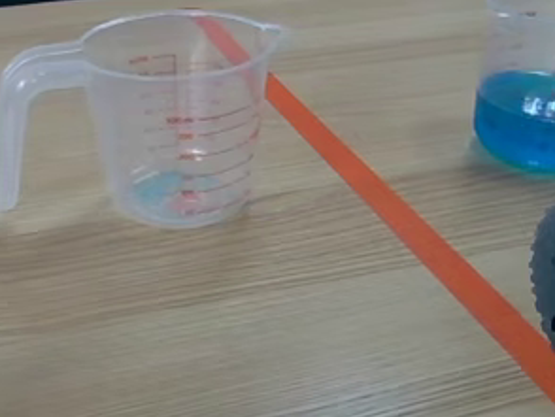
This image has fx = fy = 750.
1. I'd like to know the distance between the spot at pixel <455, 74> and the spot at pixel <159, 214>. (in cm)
29.0
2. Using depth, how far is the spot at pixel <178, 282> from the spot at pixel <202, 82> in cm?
9.1
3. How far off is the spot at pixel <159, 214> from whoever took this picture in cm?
36.8
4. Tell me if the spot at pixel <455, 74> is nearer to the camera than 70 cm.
yes
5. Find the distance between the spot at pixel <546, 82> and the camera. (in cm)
41.7
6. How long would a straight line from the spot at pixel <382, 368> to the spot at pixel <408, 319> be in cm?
3.4
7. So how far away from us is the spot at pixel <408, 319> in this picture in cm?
32.5
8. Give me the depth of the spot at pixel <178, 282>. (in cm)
33.8
